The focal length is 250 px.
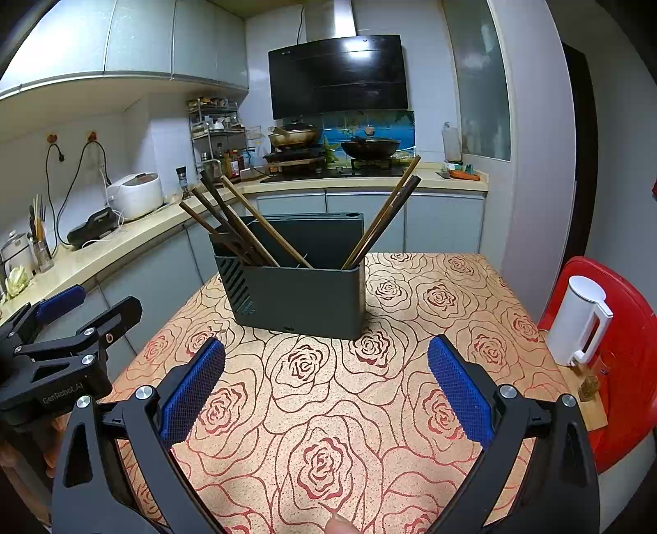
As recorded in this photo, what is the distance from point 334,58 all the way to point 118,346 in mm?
1758

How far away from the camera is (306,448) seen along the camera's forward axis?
0.21m

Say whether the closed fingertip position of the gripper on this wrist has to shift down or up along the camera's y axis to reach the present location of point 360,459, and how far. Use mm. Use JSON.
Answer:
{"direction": "down", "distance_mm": 148}

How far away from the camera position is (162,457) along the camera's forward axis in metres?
0.04

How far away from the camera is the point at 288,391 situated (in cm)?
27.8

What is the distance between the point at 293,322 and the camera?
1.193ft

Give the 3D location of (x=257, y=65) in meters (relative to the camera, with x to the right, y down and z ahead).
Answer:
(-0.499, -1.472, 1.328)

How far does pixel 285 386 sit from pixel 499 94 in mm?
1127

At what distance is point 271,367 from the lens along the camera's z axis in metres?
0.32

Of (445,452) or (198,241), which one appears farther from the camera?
(198,241)

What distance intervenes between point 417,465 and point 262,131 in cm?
190.3

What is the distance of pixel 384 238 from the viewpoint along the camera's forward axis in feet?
3.85

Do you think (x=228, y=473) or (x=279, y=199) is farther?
(x=279, y=199)

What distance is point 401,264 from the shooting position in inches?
21.26

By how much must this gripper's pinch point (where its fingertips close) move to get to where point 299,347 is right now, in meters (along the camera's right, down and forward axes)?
(-0.040, 0.075, 0.217)

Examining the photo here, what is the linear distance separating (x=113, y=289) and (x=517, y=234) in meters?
1.37

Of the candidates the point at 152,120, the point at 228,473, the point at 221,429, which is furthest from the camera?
the point at 152,120

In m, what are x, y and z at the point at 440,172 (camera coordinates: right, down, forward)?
(0.597, -0.507, 1.163)

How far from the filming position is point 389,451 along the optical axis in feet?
0.64

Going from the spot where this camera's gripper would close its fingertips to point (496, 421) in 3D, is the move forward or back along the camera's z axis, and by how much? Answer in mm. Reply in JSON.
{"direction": "back", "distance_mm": 74}

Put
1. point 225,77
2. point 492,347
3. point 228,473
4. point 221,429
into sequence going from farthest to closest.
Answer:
point 225,77 → point 492,347 → point 221,429 → point 228,473

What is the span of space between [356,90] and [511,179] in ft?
3.39

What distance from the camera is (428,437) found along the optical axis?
0.663ft

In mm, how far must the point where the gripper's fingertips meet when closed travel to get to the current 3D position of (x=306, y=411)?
175

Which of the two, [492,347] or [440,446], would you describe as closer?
[440,446]

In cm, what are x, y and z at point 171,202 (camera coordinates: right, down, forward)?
(-80.2, -34.7, 109.8)

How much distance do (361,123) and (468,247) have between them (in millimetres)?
1003
